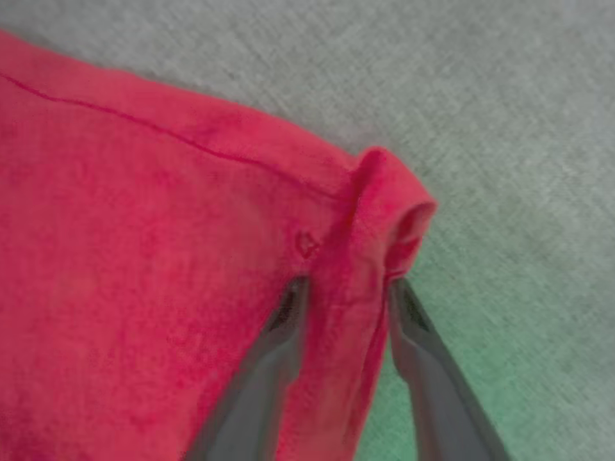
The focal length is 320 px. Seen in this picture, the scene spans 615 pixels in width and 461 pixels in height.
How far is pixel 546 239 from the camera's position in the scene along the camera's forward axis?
100 millimetres

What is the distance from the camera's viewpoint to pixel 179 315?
0.312ft

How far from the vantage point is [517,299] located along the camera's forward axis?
103mm

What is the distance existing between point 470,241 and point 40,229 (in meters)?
0.13

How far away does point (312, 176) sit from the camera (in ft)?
0.29

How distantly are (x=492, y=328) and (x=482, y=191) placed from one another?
0.05m

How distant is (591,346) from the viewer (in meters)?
0.10

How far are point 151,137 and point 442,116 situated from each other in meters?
0.09

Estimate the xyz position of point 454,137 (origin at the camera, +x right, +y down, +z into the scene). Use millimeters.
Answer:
(48, -30, 98)

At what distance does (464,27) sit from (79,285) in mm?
140

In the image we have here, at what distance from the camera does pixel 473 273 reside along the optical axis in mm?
102

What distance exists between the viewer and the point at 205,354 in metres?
0.10

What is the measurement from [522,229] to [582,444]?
3.66 inches

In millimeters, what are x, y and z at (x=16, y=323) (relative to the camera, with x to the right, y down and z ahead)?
(-85, 27, 97)

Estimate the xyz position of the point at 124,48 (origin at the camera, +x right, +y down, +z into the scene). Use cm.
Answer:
(-5.6, -5.6, 9.9)

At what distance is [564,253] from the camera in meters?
0.10

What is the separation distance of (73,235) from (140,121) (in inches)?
1.44

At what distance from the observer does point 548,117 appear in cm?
9.6
